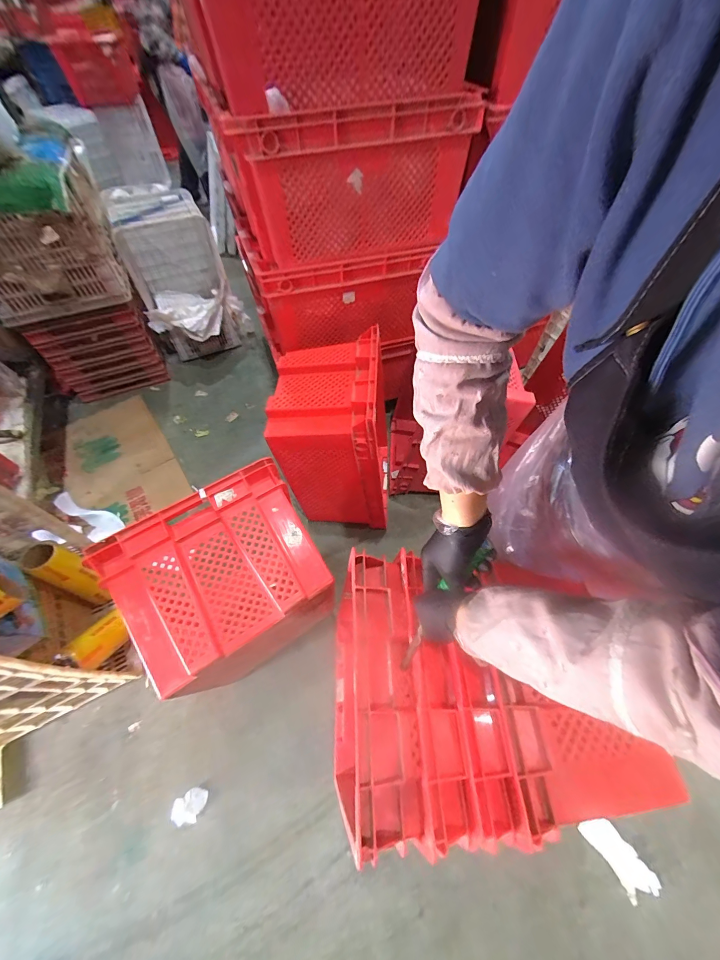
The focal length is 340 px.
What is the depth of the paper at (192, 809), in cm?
92.9
